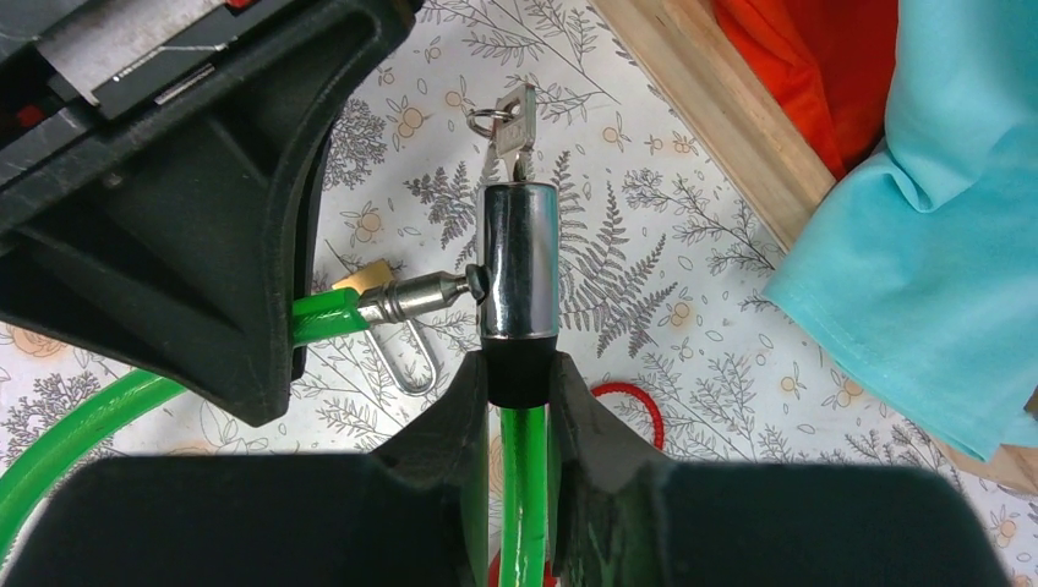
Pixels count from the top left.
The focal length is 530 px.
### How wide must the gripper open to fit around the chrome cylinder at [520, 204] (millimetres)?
20 millimetres

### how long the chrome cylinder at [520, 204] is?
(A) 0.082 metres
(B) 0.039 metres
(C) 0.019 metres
B

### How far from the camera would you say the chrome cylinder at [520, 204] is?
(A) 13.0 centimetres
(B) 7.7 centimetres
A

